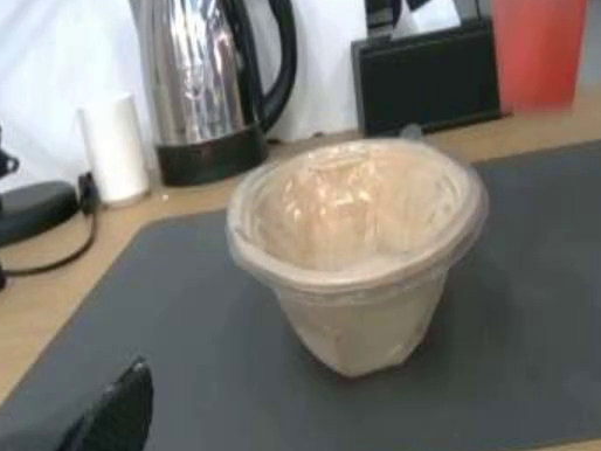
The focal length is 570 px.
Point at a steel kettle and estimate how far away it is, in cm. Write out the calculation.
Pixel: (214, 112)
Edges: (142, 61), (295, 40)
Span in the image = √((295 − 142)² + (61 − 40)²) = 154 px
Actual span ≈ 19.8 cm
Distance from the camera = focal length × actual span ÷ span in the image = 570 × 19.8 ÷ 154 = 73.3 cm
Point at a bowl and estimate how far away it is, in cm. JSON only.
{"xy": [354, 229], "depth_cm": 40.4}
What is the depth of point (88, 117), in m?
0.678
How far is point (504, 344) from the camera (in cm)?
31.3
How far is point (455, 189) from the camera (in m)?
0.342
